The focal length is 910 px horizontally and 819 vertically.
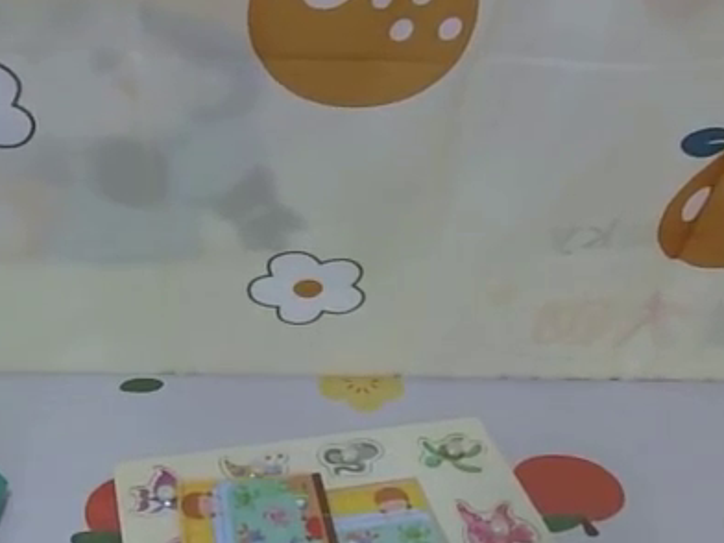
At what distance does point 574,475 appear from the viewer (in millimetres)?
728

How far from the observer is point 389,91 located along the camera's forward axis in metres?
0.578

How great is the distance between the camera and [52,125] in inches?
22.56

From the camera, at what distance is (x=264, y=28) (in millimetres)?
539

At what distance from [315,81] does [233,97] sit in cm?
5.3

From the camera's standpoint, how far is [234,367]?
0.778 m

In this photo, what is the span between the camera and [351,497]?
2.236 feet

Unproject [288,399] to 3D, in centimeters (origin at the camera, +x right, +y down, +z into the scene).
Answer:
(-6.3, 12.0, 76.5)

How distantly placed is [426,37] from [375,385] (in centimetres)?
35.6

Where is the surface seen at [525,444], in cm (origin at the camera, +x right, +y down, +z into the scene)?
(12.8, 15.4, 75.0)

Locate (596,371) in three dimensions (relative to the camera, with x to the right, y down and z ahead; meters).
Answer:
(0.201, 0.097, 0.823)

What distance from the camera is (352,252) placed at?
68.3 centimetres

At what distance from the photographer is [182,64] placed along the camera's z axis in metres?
0.554

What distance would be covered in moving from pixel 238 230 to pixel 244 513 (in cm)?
22.7

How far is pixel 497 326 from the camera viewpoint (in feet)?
2.511
